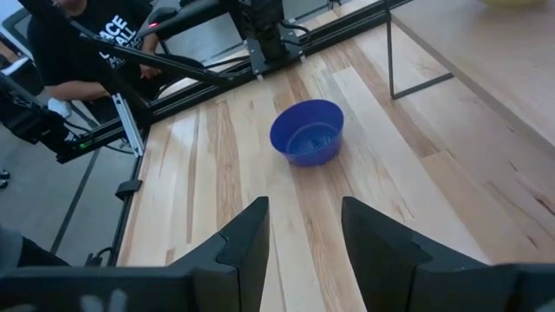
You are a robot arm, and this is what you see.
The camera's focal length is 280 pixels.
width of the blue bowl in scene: 0.113 m
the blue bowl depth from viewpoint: 0.491 m
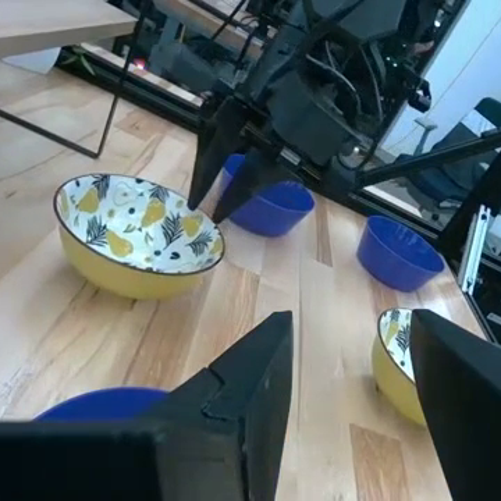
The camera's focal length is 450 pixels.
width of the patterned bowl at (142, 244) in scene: 0.115 m
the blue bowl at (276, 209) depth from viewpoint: 0.497 m
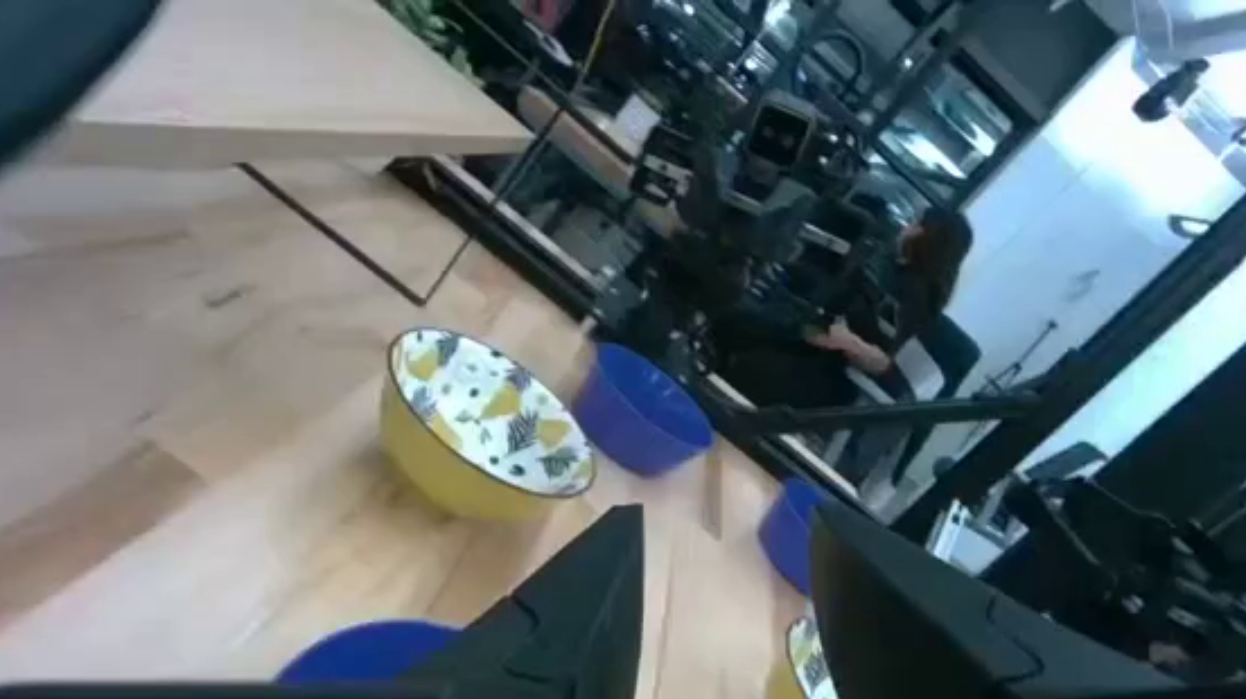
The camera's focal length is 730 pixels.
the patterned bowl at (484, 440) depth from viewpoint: 0.415 m
